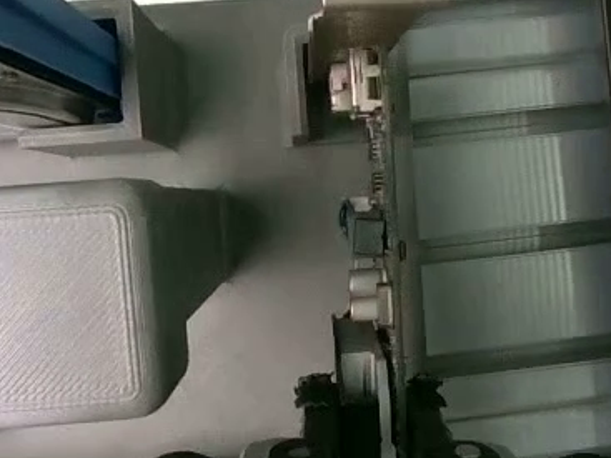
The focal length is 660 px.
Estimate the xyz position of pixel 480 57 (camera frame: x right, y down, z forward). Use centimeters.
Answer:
(5.9, -5.8, 21.7)

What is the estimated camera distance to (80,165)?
0.215m

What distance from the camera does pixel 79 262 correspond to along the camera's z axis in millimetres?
76

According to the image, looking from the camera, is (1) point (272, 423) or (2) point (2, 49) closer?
(2) point (2, 49)

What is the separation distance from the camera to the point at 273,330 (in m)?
0.218

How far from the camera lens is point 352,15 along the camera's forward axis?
10.4cm

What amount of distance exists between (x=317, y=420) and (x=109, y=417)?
58 mm

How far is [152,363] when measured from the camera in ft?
0.255

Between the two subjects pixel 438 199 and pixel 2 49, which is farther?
pixel 438 199

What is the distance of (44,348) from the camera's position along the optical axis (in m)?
0.076

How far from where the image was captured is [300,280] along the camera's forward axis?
0.712 feet

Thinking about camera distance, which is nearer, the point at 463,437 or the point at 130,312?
the point at 130,312

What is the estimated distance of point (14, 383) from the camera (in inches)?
3.02

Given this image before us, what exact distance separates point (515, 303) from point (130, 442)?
137 mm

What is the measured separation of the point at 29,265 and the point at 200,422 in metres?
0.156

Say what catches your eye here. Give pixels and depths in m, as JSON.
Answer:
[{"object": "grey printed block", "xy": [52, 305], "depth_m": 0.076}, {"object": "gpu", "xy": [370, 287], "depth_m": 0.151}]

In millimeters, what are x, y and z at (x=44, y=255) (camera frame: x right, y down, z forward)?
(-30, 3, 76)

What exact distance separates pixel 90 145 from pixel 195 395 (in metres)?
0.089
